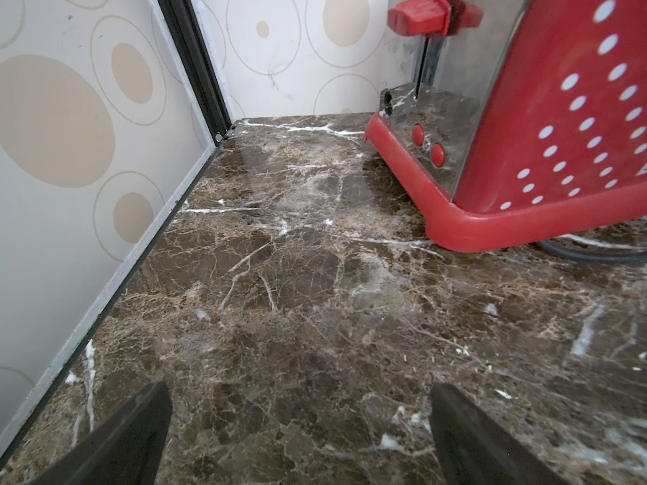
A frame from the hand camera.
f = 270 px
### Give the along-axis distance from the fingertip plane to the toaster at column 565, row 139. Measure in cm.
9

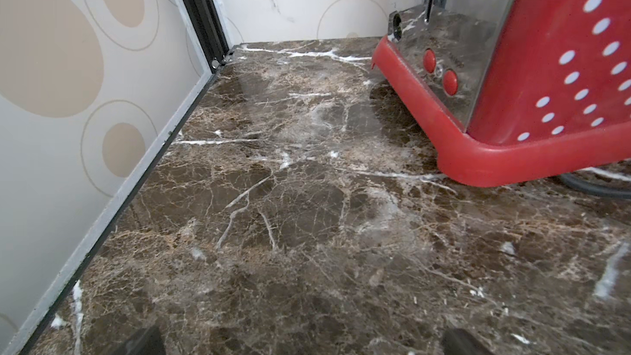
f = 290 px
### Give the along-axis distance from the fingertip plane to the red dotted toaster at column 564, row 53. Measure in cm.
8

